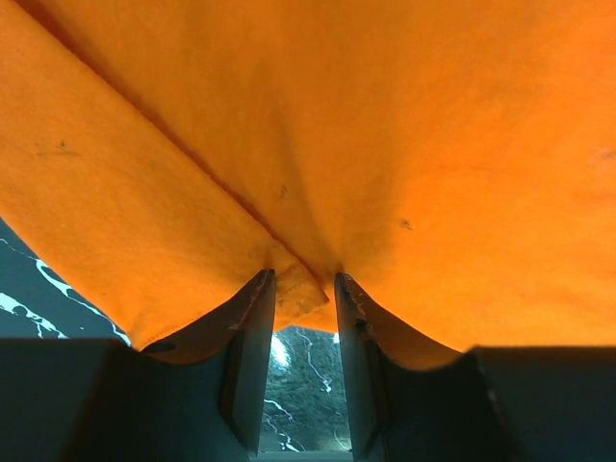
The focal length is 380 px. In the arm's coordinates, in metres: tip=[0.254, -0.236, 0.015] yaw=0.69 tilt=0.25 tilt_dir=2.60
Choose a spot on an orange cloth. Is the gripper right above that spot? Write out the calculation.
Orange cloth: at (420, 148)
Spot straight below the gripper: (304, 283)
Offset right in the picture ~ 0.035 m
Offset up in the picture ~ 0.057 m
Picture right, in the arm's axes = (cos(yaw), sin(yaw)) = (cos(0.69), sin(0.69)) = (0.771, 0.637)
Picture up, in the arm's axes = (-sin(yaw), cos(yaw)) = (-0.637, 0.771)
Move = offset right * picture right + offset up * picture up = 0.035 * (0.771, 0.637) + 0.057 * (-0.637, 0.771) = (-0.009, 0.066) m
Goal = tip + move = (0.254, -0.236) + (-0.009, 0.066) = (0.245, -0.170) m
Distance to move = sqrt((-0.009)**2 + 0.066**2) = 0.067 m
Lined up (within 0.02 m)? 0.067 >= 0.02, so no
